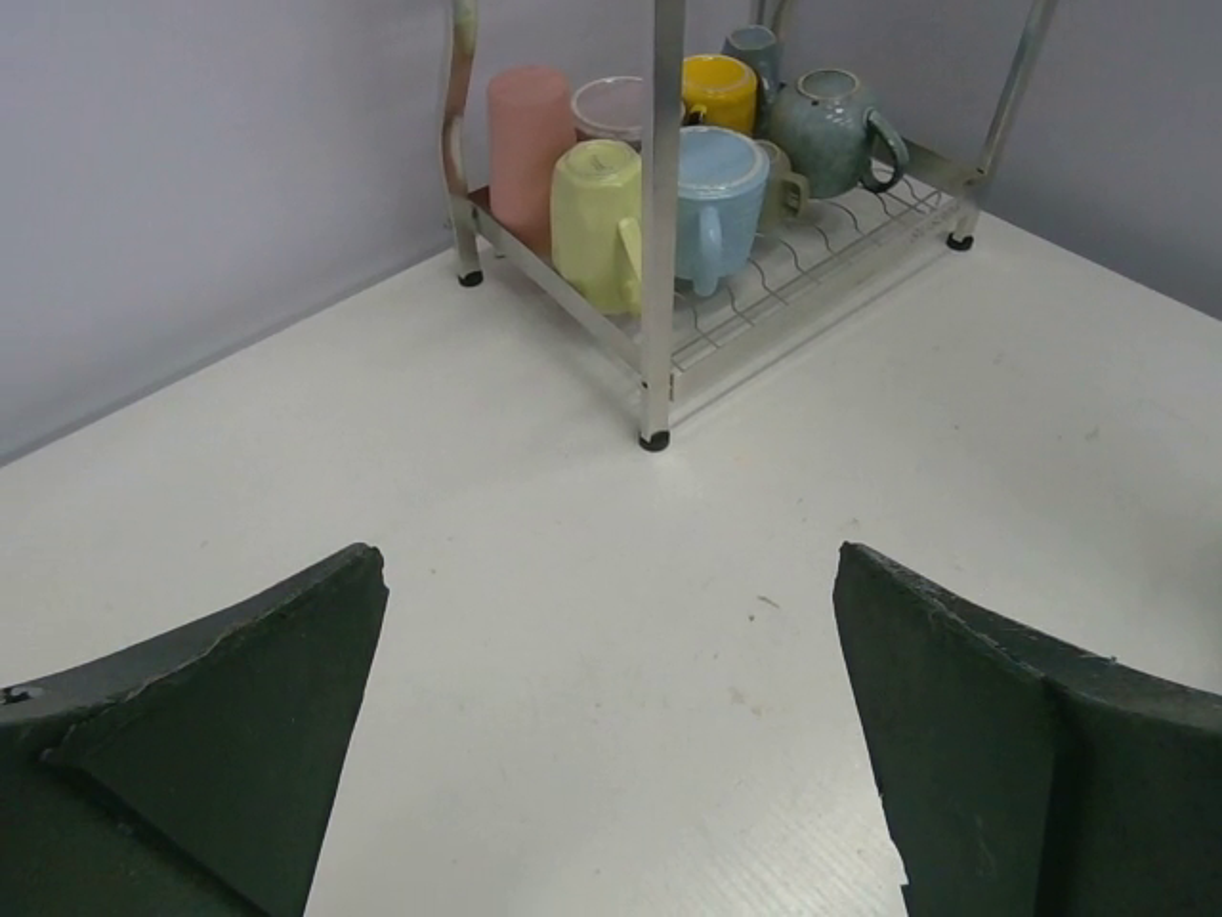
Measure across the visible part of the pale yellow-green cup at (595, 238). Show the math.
Real size ~ 11.9 cm
Edges: (595, 140), (595, 306)
Apparent size = 306 - 140 = 166 px
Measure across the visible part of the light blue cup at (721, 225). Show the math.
Real size ~ 12.4 cm
Edges: (719, 282), (725, 131)
Apparent size = sqrt((725 - 719)**2 + (282 - 131)**2) = 151 px
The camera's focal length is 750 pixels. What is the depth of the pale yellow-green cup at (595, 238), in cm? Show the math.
Depth = focal length * real size / apparent size = 750 * 11.9 / 166 = 53.8 cm
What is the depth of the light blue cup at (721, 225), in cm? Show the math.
Depth = focal length * real size / apparent size = 750 * 12.4 / 151 = 61.6 cm
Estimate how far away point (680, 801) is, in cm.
40.5
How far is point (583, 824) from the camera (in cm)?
39.9
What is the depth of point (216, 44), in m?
0.531
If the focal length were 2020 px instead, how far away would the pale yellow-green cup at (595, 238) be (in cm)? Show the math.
Depth = focal length * real size / apparent size = 2020 * 11.9 / 166 = 144.8 cm
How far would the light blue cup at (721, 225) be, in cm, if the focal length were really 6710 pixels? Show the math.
Depth = focal length * real size / apparent size = 6710 * 12.4 / 151 = 551.0 cm
